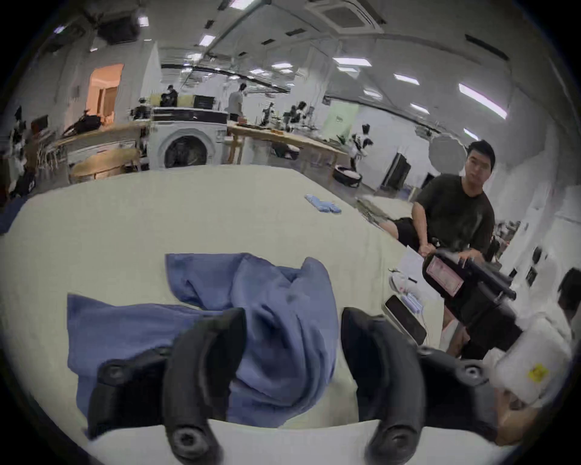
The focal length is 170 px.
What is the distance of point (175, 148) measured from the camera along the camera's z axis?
3.182 ft

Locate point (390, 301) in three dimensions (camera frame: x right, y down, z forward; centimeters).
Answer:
(26.4, 18.2, 38.4)

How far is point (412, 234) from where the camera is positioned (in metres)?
0.806

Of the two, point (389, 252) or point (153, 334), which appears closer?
point (153, 334)

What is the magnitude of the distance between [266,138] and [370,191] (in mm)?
3926

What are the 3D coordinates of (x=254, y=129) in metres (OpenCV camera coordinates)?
(-0.323, -0.913, 1.317)

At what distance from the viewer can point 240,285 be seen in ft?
0.843

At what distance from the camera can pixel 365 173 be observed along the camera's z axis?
4276 millimetres

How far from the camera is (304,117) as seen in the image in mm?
3613

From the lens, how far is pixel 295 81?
4.861m

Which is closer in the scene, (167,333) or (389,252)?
(167,333)

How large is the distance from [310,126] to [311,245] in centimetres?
435.4

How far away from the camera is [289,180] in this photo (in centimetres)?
92.9

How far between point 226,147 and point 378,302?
1.461 m

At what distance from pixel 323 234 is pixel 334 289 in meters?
0.228

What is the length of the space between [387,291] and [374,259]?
13.6 centimetres

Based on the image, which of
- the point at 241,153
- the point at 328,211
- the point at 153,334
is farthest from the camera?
the point at 241,153

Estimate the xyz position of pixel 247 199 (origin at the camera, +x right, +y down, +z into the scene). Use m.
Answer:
(-0.156, -0.122, 0.600)

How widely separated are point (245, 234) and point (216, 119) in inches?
43.44

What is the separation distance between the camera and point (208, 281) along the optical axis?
27.7 cm

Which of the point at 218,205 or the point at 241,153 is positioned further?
the point at 241,153

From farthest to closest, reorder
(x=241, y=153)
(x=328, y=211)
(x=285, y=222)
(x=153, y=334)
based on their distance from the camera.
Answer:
(x=241, y=153), (x=328, y=211), (x=285, y=222), (x=153, y=334)

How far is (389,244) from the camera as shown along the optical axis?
2.224 feet
